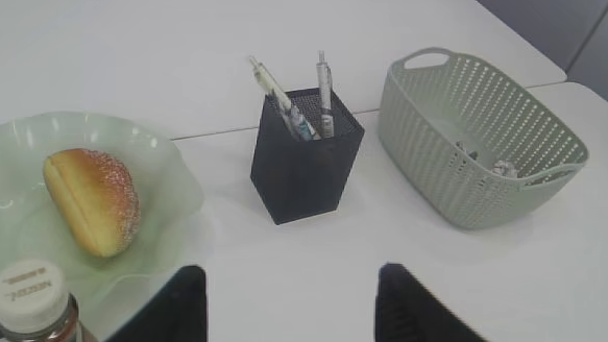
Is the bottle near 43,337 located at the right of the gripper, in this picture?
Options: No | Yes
No
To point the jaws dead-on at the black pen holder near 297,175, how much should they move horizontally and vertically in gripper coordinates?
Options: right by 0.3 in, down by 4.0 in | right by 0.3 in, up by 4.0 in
right by 0.3 in, down by 4.0 in
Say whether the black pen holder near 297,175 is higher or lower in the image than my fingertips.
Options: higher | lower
higher
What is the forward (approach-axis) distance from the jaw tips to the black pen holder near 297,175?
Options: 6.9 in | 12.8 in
12.8 in
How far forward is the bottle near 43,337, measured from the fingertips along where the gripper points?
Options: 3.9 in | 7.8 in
3.9 in
